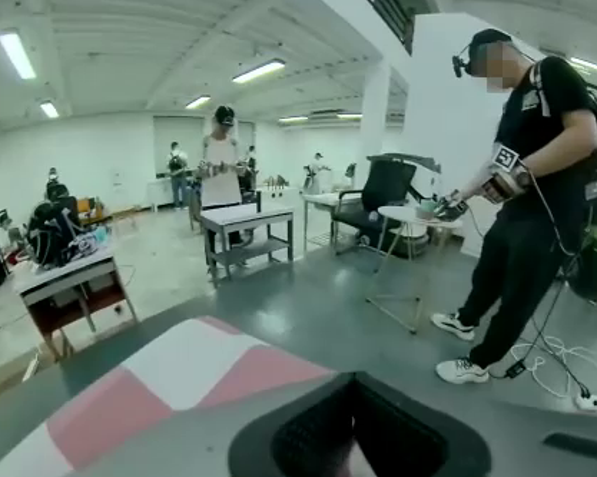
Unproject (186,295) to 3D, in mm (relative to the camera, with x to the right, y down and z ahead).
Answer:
(-1105, 524, 2035)

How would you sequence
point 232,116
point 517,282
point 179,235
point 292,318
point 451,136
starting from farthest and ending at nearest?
point 179,235, point 451,136, point 232,116, point 292,318, point 517,282

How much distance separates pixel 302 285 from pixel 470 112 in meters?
3.17

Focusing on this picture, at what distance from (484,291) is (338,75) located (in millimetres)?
3891

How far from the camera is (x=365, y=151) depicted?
268.7 cm

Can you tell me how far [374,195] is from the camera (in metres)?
2.02

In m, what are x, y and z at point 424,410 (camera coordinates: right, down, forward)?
(0.047, 0.069, 0.060)

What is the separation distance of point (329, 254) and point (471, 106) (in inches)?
111.77

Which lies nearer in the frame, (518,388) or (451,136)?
(518,388)

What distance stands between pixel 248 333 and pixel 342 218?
126.1 centimetres

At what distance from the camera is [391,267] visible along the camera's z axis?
192.9 cm

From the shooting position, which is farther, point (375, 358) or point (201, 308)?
point (201, 308)

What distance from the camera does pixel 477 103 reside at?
210.0 cm

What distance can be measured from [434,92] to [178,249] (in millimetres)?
4428

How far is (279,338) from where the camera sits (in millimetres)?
1115

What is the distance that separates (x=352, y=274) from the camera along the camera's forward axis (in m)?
1.80

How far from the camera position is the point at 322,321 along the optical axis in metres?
1.24

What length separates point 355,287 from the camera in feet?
5.25

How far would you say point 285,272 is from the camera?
6.010 ft

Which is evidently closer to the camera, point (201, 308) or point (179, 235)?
point (201, 308)

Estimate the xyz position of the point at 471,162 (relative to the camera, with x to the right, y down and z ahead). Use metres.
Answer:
(2.277, -1.140, 2.303)

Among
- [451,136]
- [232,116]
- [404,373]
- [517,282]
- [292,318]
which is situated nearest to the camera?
[517,282]

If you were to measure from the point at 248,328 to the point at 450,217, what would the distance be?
1.27 meters
